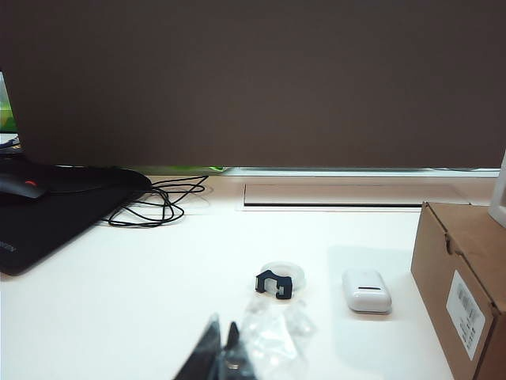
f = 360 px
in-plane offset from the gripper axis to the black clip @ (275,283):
24 millimetres to the right, 191 millimetres down
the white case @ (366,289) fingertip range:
293 millimetres
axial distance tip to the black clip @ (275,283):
222 millimetres
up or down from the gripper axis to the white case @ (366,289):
down
